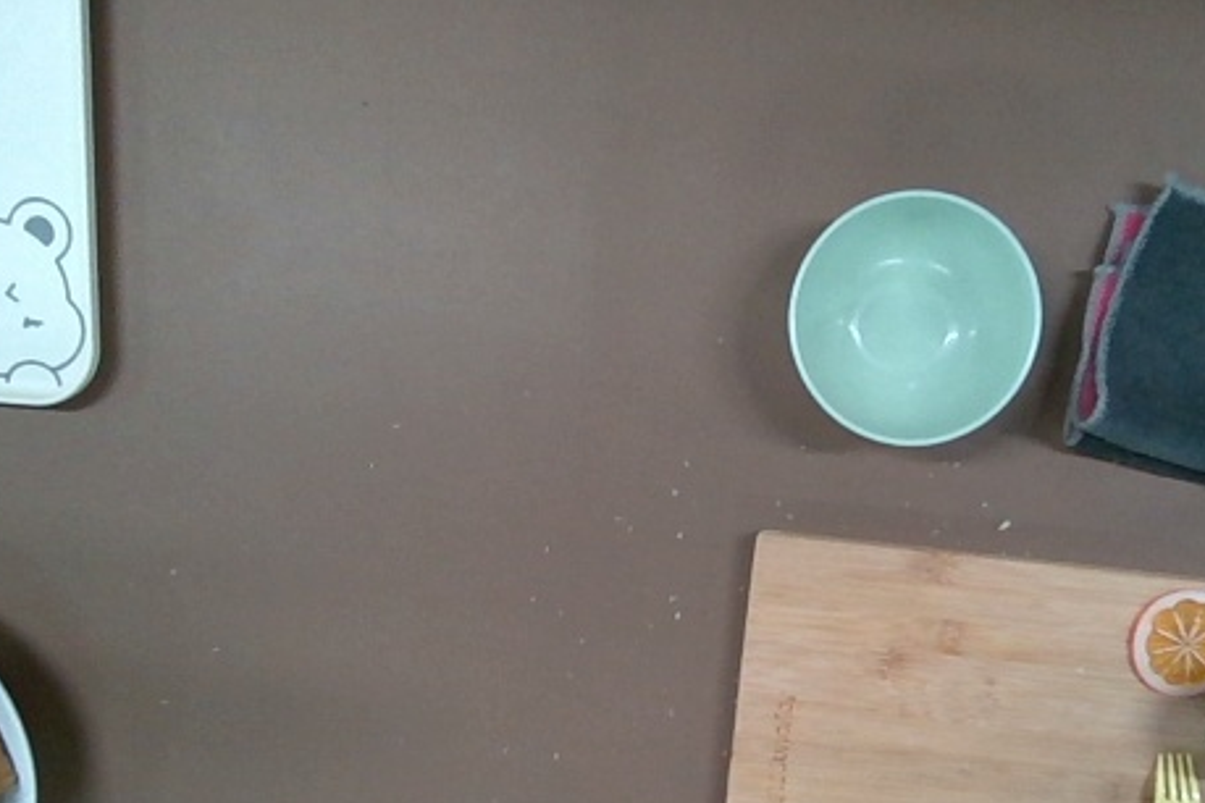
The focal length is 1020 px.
Where along the depth axis is the blue bowl at (917, 303), counting from the camera? Roughly is fine. Use a full sentence.
Answer: By my estimate, the blue bowl at (917, 303) is 20 inches from the camera.
Could a parallel gripper set to 7.9 inches close around the blue bowl at (917, 303)?
Answer: Yes.
Tell me the distance between the camera and the cutting board at (954, 730). Roughly is fine. Use a full sentence.
Answer: The cutting board at (954, 730) lies at roughly 22 inches from the camera.
Tell me the distance between the blue bowl at (917, 303) and the cutting board at (954, 730). Roughly is fine. Reply in plain English.
Answer: Straight-line distance, the blue bowl at (917, 303) to the cutting board at (954, 730): 9 inches.
